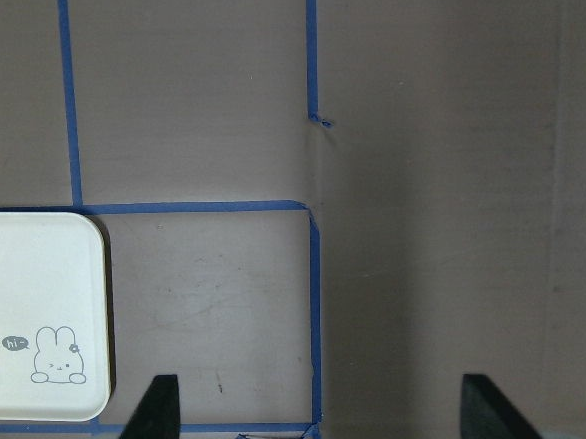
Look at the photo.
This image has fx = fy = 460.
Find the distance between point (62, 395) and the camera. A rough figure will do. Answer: Its depth is about 19 in.
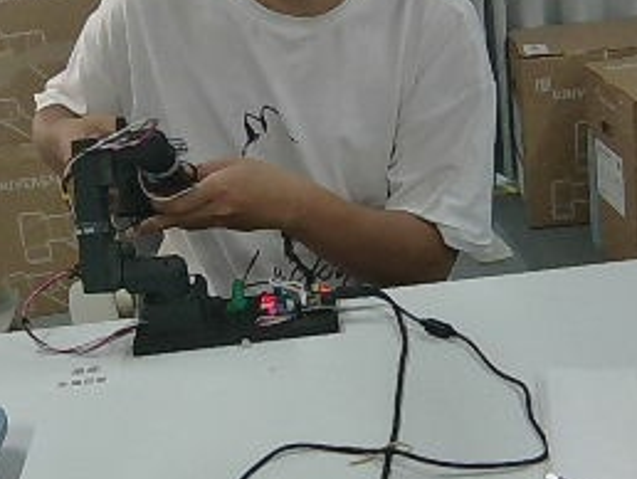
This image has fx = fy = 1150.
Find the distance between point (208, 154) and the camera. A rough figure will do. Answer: Its depth is about 55 in.
